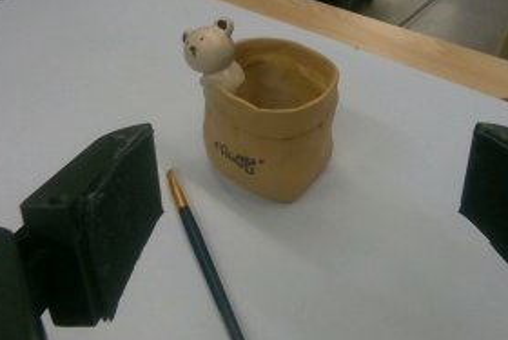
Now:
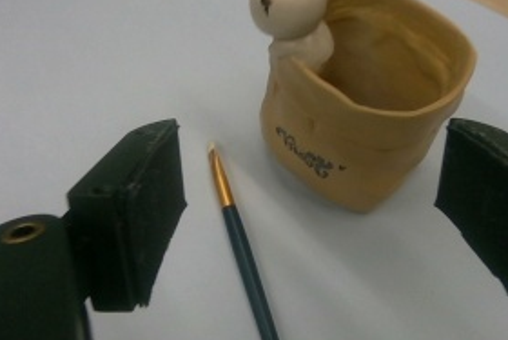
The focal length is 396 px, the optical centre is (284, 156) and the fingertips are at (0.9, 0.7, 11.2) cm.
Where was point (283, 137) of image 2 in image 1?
[220, 148]
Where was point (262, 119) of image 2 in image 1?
[204, 141]
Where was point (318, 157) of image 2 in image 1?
[244, 157]
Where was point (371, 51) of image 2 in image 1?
[280, 84]
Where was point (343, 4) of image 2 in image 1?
[254, 53]
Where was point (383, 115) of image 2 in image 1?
[277, 112]
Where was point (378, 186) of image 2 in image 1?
[293, 174]
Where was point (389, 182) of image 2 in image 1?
[301, 171]
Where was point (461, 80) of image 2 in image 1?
[329, 87]
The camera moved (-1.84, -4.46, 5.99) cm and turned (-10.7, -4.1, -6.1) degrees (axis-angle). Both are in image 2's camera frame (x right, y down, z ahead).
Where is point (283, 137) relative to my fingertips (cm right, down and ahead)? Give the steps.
Match in image 1: (220, 148)
Lens distortion: small
Corrected for the turn = (220, 148) rotated by (10.7, 4.1, 6.1) degrees = (253, 68)
Disparity in y = 68 - 137 = -69 px
Pixels from centre = 68 - 156 = -88 px
Depth = (focal length * move down - pixels from centre * move ahead) / disparity = (396 * (-4.46) - (-88) * 5.99) / (-69) = (-1766.16 - (-527.12)) / (-69) = -1239.04 / (-69) = 18.0 cm
Right of the camera = (x - centre x) * depth / focal length = (283 - 284) * 18.0 / 396 = 0.0 cm
Down from the camera = (y - centre y) * depth / focal length = (137 - 156) * 18.0 / 396 = -0.9 cm
Offset = (right, down, depth) - fingertips = (0.0, -0.9, 18.0) - (0.9, 0.7, 11.2) = (-0.9, -1.6, 6.8) cm
Between the fingers? no
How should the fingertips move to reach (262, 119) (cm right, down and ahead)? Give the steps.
Match in image 1: (204, 141)
Lens distortion: small
Corrected for the turn = (204, 141) rotated by (10.7, 4.1, 6.1) degrees = (237, 59)
Disparity in y = 59 - 119 = -60 px
Pixels from centre = 59 - 156 = -97 px
Depth = (focal length * move down - pixels from centre * move ahead) / disparity = (396 * (-4.46) - (-97) * 5.99) / (-60) = (-1766.16 - (-581.03)) / (-60) = -1185.13 / (-60) = 19.8 cm
Right of the camera = (x - centre x) * depth / focal length = (262 - 284) * 19.8 / 396 = -1.1 cm
Down from the camera = (y - centre y) * depth / focal length = (119 - 156) * 19.8 / 396 = -1.9 cm
Offset = (right, down, depth) - fingertips = (-1.1, -1.9, 19.8) - (0.9, 0.7, 11.2) = (-2.0, -2.6, 8.6) cm
Between the fingers? no
